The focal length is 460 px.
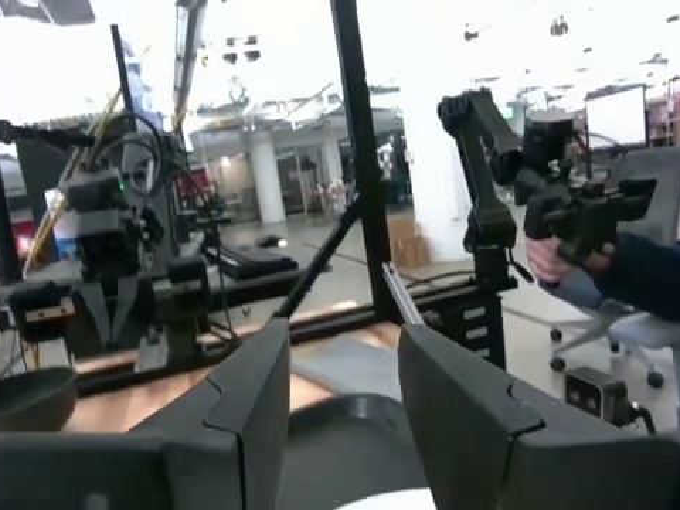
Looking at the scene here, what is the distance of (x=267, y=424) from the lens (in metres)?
0.074

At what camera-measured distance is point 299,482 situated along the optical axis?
43.5cm

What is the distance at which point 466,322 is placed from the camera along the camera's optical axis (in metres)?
0.894

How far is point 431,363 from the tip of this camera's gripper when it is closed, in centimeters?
3.0

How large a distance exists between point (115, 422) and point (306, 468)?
29.9cm

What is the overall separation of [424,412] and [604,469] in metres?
0.046

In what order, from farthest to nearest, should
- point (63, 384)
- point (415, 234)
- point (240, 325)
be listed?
point (415, 234)
point (240, 325)
point (63, 384)

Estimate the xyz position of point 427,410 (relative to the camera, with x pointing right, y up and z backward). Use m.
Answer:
(0.016, -0.029, -0.087)

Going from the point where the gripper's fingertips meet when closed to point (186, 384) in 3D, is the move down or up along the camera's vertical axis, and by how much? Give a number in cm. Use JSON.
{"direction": "down", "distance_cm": 17.9}

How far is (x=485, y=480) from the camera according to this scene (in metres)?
0.067

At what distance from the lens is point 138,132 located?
682mm

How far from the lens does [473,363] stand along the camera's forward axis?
8.3 centimetres

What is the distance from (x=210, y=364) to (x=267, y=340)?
2.313 feet

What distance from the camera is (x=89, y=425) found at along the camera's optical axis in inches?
23.08

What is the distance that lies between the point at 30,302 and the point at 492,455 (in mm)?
475

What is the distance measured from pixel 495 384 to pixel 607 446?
0.029 metres

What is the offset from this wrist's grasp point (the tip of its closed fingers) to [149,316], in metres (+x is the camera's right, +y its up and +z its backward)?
(-0.196, -0.043, -0.343)

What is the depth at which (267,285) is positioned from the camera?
3.486ft

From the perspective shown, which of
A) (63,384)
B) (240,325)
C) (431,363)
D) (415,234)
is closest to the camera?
(431,363)

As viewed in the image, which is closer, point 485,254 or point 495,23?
point 485,254

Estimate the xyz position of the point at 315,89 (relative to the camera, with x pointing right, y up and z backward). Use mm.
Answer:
(-257, 1647, -4580)

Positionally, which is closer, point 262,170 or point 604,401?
point 604,401

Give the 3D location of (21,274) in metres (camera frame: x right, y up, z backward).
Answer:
(-0.763, -0.046, -1.034)

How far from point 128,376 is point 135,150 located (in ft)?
1.154

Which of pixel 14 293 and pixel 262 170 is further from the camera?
pixel 262 170

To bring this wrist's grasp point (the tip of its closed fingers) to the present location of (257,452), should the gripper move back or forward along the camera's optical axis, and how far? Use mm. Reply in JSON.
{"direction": "back", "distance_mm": 43}

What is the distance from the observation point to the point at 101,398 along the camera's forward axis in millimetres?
666
